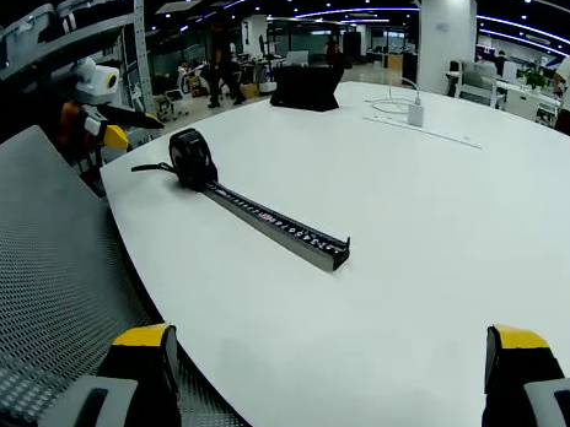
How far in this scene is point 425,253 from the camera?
228mm

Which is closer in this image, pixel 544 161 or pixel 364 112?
pixel 544 161

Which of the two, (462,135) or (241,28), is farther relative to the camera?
(241,28)

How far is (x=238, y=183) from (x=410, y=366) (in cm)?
32.4

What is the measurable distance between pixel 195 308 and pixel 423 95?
1103 mm

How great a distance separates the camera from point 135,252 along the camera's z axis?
0.919 feet

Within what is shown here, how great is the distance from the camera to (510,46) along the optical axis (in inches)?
126.03

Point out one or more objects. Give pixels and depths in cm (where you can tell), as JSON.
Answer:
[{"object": "grey mesh chair", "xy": [20, 276]}, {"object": "blade", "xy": [278, 223], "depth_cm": 27.4}]

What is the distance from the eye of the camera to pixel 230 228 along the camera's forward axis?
0.975ft

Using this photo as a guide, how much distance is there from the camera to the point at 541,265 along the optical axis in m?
0.17

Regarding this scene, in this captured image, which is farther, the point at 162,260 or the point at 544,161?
the point at 544,161

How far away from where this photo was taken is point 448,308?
173mm

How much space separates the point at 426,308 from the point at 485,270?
0.274 ft

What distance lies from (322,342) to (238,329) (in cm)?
6.6

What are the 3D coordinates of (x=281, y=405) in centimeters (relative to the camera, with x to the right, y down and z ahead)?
(-0.7, 12.5, 13.7)

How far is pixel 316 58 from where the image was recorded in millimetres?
5253

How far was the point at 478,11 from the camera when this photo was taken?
315.6 cm

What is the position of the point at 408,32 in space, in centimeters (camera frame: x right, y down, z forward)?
(258.0, -407.1, 429.7)
